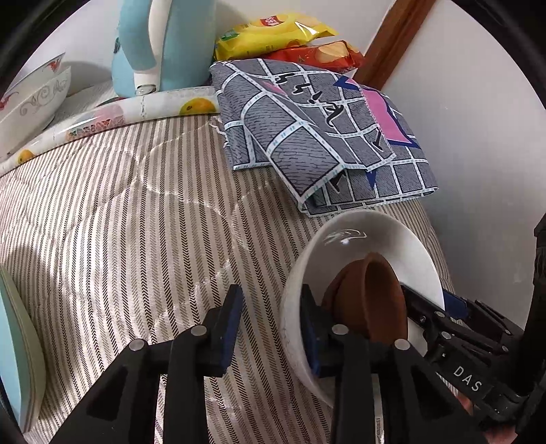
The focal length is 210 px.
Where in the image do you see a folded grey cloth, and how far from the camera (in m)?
[307, 136], 0.125 m

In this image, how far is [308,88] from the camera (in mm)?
179

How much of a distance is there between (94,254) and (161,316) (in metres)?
0.072

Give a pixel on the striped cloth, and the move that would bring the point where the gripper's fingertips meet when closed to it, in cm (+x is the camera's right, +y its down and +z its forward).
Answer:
[119,211], offset (-11.8, -5.5, 0.3)

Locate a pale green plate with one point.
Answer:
(20, 358)

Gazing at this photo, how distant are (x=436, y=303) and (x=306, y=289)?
4.25 inches

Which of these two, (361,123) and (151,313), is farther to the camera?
(361,123)

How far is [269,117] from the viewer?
0.132m

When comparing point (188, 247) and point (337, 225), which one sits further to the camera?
point (188, 247)

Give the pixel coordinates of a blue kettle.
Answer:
(143,44)

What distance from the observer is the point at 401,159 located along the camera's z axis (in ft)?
0.705

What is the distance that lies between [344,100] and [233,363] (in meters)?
0.275

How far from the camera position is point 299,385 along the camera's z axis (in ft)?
0.383

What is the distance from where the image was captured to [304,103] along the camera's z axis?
177 millimetres

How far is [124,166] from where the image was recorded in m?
0.150

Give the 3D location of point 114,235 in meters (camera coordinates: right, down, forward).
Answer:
(-0.116, -0.002, 0.125)

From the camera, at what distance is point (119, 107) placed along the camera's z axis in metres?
0.145

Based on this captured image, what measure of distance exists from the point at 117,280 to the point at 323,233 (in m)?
0.135

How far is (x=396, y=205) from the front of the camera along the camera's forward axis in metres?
0.223

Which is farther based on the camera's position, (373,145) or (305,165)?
(373,145)

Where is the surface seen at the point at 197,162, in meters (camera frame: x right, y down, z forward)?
(-0.065, -0.067, 0.171)
